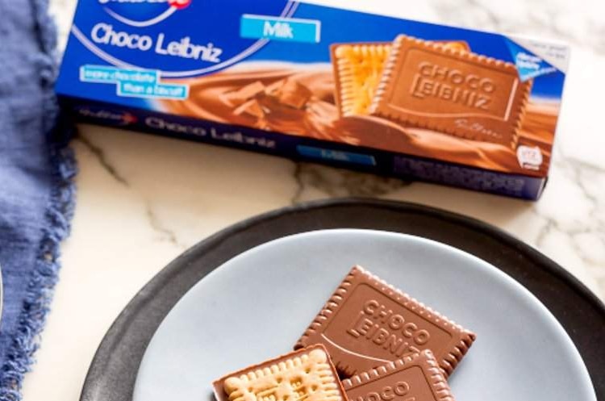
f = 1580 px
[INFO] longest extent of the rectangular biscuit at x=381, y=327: 2.5in
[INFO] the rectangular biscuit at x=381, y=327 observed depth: 24.5in
